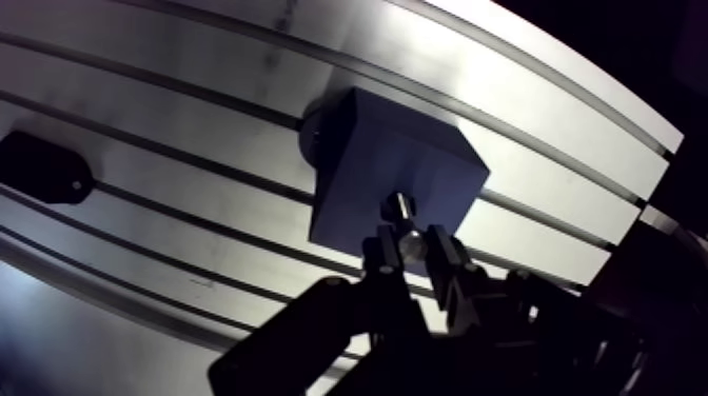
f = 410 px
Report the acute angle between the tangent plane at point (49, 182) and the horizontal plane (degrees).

26

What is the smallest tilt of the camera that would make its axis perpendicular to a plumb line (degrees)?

61

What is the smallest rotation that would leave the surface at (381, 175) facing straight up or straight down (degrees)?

1

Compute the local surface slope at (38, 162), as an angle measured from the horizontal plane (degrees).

42

